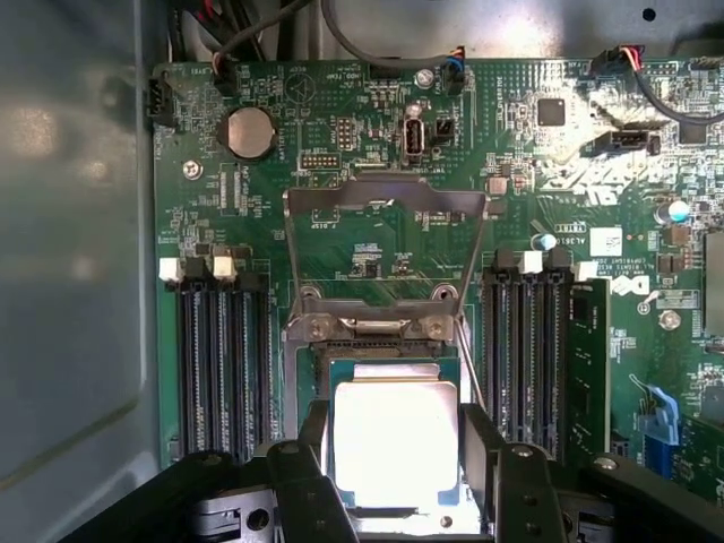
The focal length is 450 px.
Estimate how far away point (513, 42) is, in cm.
19.3
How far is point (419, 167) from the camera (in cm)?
18.1
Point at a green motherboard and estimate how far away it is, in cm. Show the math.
Pixel: (586, 175)
Edges: (163, 281), (704, 281)
Apparent span = 704 - 163 = 541 px
True span ≈ 21.7 cm
Depth = focal length × true span / apparent span = 450 × 21.7 / 541 = 18.0 cm
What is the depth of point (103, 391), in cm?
15.0
